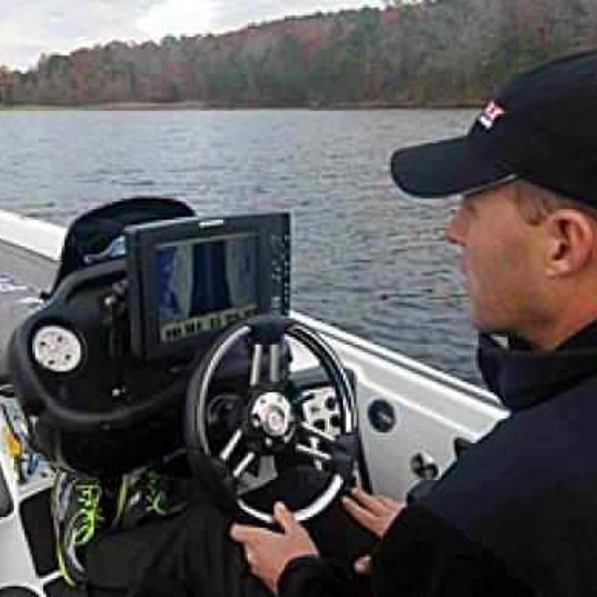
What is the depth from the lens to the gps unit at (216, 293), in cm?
143.8
